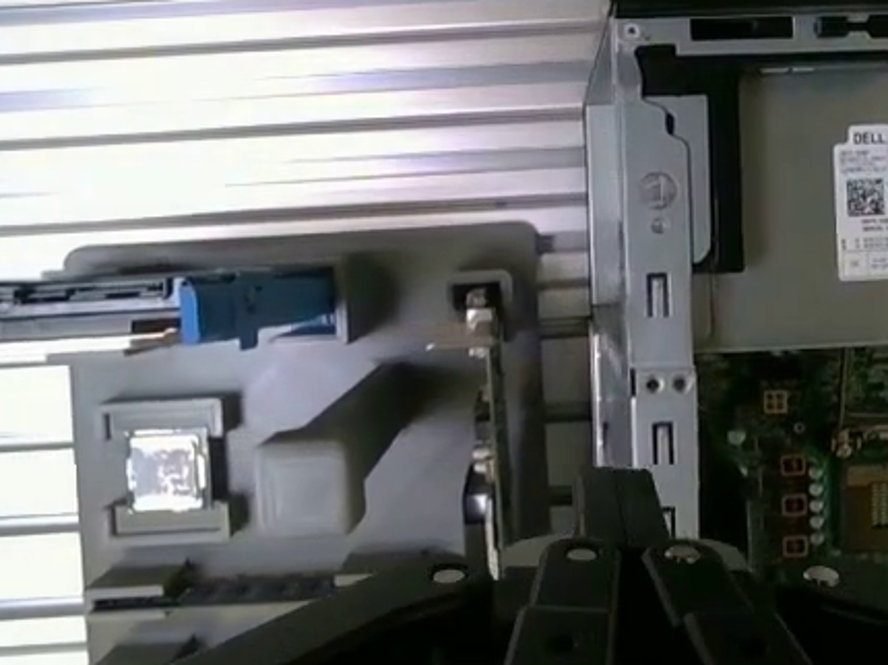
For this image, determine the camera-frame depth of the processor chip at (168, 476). About 360 mm
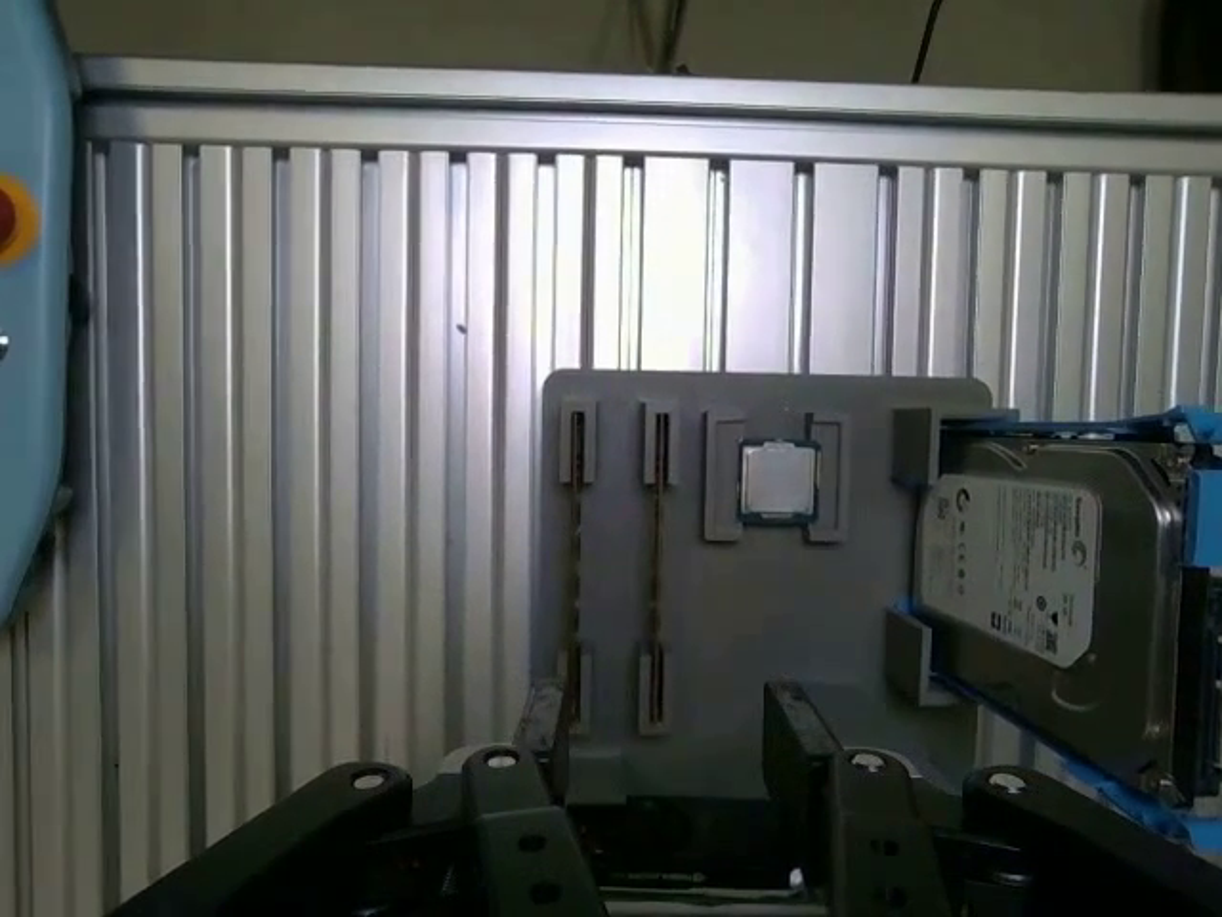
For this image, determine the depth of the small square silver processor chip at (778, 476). About 333 mm
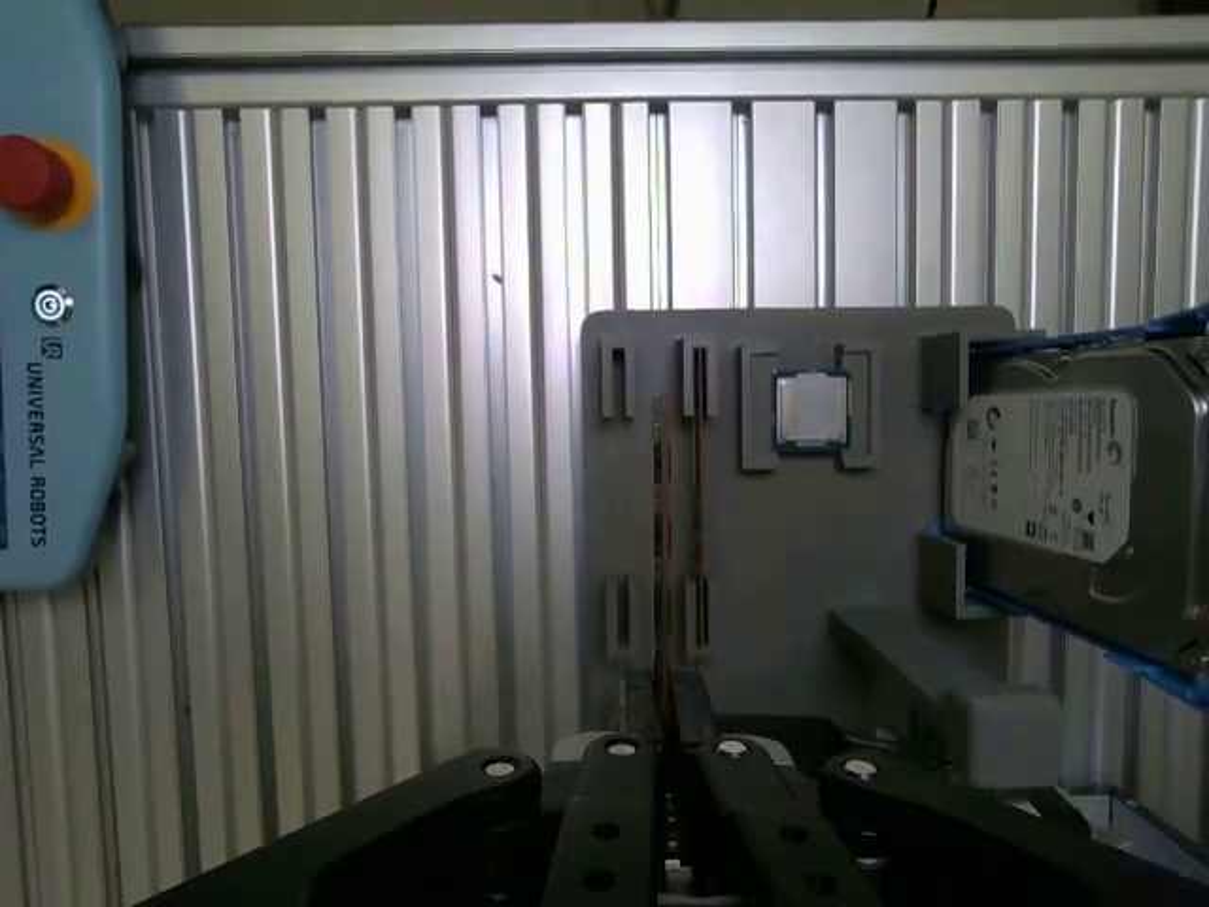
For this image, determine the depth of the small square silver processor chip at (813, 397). About 341 mm
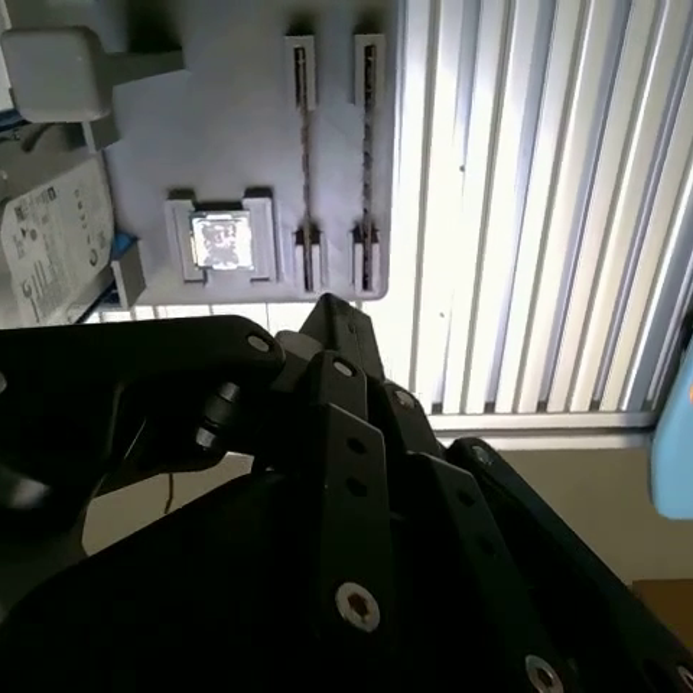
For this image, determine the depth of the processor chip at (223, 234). About 347 mm
